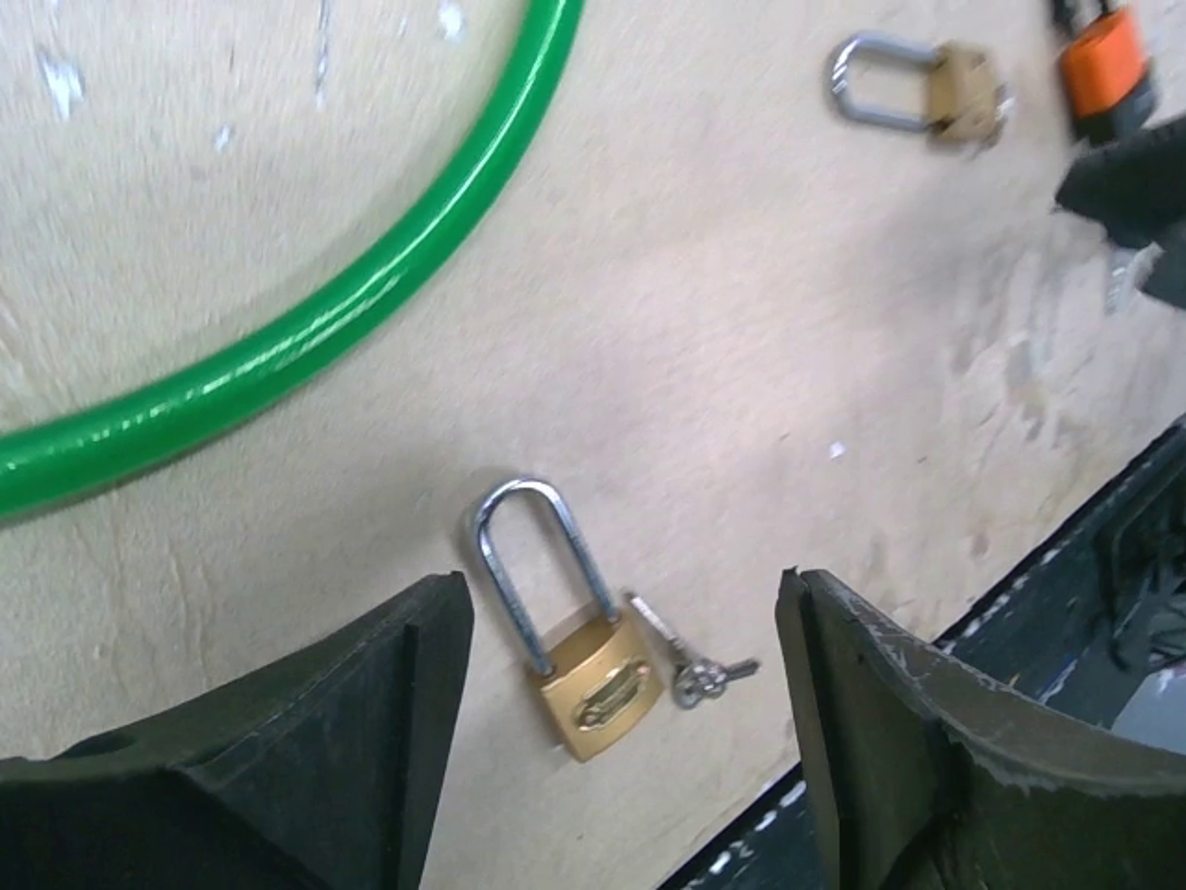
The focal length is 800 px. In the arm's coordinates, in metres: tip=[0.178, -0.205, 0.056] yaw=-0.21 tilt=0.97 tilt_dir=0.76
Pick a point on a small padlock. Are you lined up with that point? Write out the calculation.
Small padlock: at (588, 677)
Going straight down, the gripper lands at: (501, 544)
Gap right in the picture ≈ 0.017 m
Gap up in the picture ≈ -0.033 m
Picture right, in the arm's axes = (cos(yaw), sin(yaw)) = (cos(-0.21), sin(-0.21)) = (0.978, -0.208)
Picture up, in the arm's axes = (-sin(yaw), cos(yaw)) = (0.208, 0.978)
Move = gap right × picture right + gap up × picture up = 0.017 × (0.978, -0.208) + (-0.033) × (0.208, 0.978) = (0.010, -0.036) m
Goal = tip + move = (0.178, -0.205) + (0.010, -0.036) = (0.188, -0.241) m
Length of the move = √(0.010² + (-0.036)²) = 0.037 m
Lined up (within 0.02 m)? 0.037 ≥ 0.02, so no
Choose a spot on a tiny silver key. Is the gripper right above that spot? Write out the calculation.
Tiny silver key: at (693, 675)
Going straight down, the gripper lands at: (501, 544)
Gap right in the picture ≈ 0.060 m
Gap up in the picture ≈ -0.046 m
Picture right, in the arm's axes = (cos(yaw), sin(yaw)) = (cos(-0.21), sin(-0.21)) = (0.978, -0.208)
Picture up, in the arm's axes = (-sin(yaw), cos(yaw)) = (0.208, 0.978)
Move = gap right × picture right + gap up × picture up = 0.060 × (0.978, -0.208) + (-0.046) × (0.208, 0.978) = (0.049, -0.057) m
Goal = tip + move = (0.178, -0.205) + (0.049, -0.057) = (0.227, -0.262) m
Length of the move = √(0.049² + (-0.057)²) = 0.075 m
Lined up (within 0.02 m)? 0.075 ≥ 0.02, so no
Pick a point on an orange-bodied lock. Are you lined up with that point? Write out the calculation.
Orange-bodied lock: at (1097, 56)
Going straight down, the gripper lands at: (501, 544)
Gap right in the picture ≈ 0.255 m
Gap up in the picture ≈ 0.169 m
Picture right, in the arm's axes = (cos(yaw), sin(yaw)) = (cos(-0.21), sin(-0.21)) = (0.978, -0.208)
Picture up, in the arm's axes = (-sin(yaw), cos(yaw)) = (0.208, 0.978)
Move = gap right × picture right + gap up × picture up = 0.255 × (0.978, -0.208) + 0.169 × (0.208, 0.978) = (0.285, 0.112) m
Goal = tip + move = (0.178, -0.205) + (0.285, 0.112) = (0.463, -0.093) m
Length of the move = √(0.285² + 0.112²) = 0.306 m
Lined up (within 0.02 m)? 0.306 ≥ 0.02, so no
